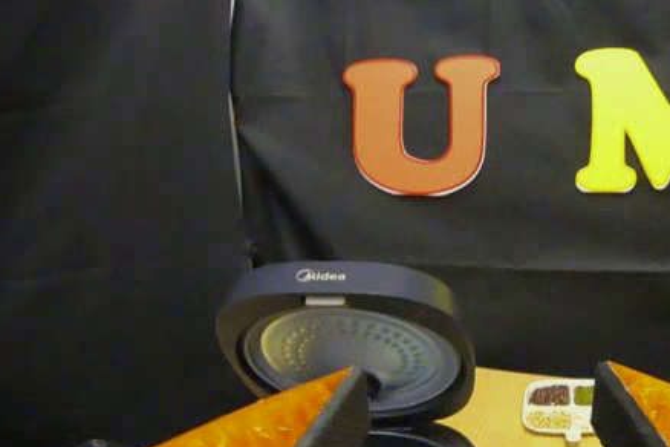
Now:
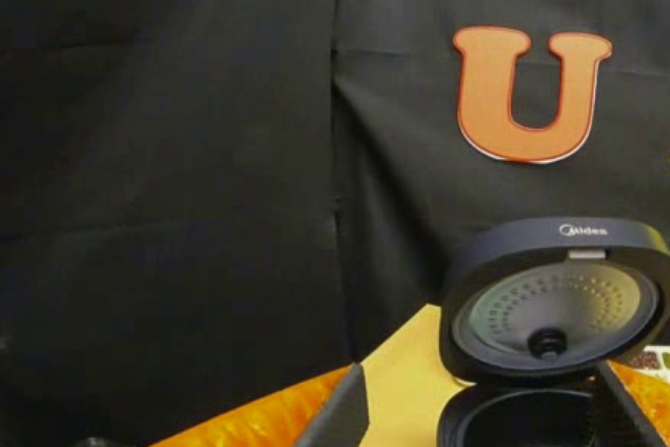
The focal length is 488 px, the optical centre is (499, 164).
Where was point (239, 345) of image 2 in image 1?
[172, 385]
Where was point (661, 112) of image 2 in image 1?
[561, 130]
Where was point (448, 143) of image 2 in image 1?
[349, 181]
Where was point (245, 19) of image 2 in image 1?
[143, 75]
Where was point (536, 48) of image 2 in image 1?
[423, 76]
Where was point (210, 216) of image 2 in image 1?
[128, 264]
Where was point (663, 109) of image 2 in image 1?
[562, 126]
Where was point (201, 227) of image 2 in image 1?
[120, 275]
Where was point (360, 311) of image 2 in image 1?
hidden
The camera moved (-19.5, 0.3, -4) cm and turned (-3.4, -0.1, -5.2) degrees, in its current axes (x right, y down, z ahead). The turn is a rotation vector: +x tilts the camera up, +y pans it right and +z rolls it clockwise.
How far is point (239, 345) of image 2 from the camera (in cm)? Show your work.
Same point in image 1: (172, 385)
Lens distortion: too large to triangulate
Depth: about 80.6 cm
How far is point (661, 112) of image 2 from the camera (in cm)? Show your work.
Same point in image 1: (561, 130)
Lens distortion: too large to triangulate
Depth: about 89.7 cm
